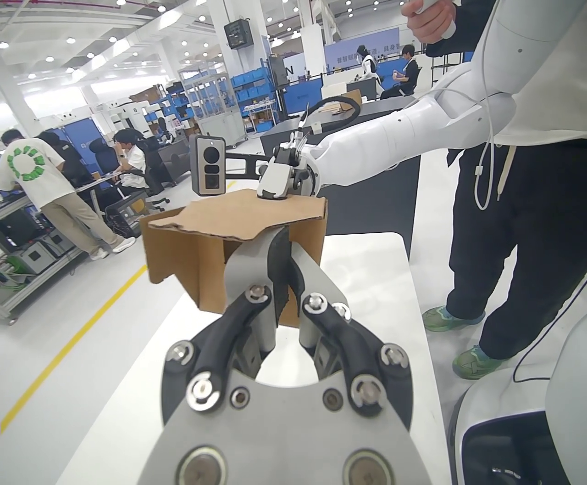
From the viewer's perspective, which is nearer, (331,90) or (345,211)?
(345,211)

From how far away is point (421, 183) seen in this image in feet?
6.911

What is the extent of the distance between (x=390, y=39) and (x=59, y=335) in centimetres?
823.0

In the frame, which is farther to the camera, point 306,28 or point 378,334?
point 306,28

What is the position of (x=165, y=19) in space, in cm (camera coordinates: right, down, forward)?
(-342.0, -635.4, 563.5)

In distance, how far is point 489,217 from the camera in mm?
603

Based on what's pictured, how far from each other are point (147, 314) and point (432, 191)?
2540 millimetres

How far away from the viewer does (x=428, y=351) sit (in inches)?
13.94

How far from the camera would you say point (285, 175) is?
0.175 m

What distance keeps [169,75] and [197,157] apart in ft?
27.519

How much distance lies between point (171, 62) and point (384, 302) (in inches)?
340.09

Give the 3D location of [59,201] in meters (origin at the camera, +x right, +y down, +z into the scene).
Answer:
(-2.184, -0.419, 1.974)

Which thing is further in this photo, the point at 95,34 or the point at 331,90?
the point at 95,34

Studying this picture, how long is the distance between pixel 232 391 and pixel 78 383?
1840 millimetres

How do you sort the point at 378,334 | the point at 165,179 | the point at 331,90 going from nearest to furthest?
the point at 378,334 → the point at 331,90 → the point at 165,179

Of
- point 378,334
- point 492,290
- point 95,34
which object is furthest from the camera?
point 95,34

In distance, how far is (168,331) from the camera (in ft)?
1.730

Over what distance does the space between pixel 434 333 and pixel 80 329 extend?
7.651ft

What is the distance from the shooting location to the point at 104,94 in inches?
214.11

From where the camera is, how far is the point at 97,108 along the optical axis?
514.8 centimetres

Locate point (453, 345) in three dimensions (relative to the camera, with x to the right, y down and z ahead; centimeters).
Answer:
(75.4, 45.2, 94.4)

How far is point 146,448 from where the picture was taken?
336 mm

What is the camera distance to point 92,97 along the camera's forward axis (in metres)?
5.275
